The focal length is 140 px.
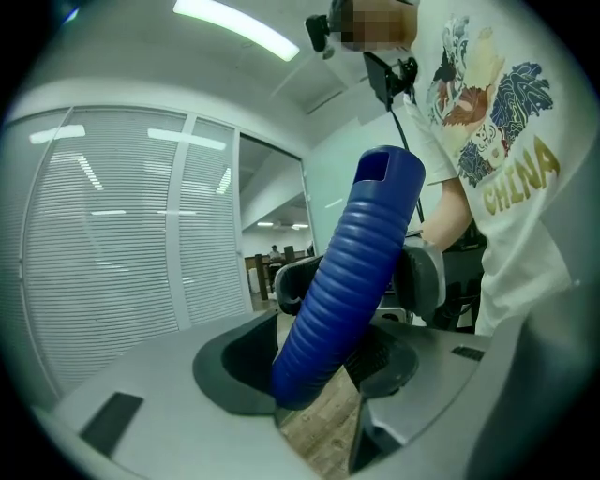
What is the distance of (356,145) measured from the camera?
129.0 cm

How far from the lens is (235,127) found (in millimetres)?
1151

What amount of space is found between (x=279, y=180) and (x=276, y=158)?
0.59 metres

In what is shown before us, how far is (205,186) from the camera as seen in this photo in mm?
932

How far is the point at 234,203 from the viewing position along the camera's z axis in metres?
1.08

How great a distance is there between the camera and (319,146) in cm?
162.1

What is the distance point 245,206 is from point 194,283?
3827 mm

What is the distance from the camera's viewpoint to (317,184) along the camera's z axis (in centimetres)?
168.4

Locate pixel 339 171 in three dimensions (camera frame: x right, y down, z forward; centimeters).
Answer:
(39.1, -76.3, 146.0)

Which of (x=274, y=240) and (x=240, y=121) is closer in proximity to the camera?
(x=240, y=121)

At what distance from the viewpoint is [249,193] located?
3.94 m

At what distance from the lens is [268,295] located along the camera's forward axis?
397.0 cm

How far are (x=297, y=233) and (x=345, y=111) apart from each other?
438.6 centimetres

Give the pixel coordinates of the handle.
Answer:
[349,273]

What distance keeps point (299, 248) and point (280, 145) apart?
4.25m

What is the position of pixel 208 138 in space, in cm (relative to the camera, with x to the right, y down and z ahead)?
(-85.7, -90.9, 96.3)

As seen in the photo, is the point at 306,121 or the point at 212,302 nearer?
the point at 212,302

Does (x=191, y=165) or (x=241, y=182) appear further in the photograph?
(x=241, y=182)
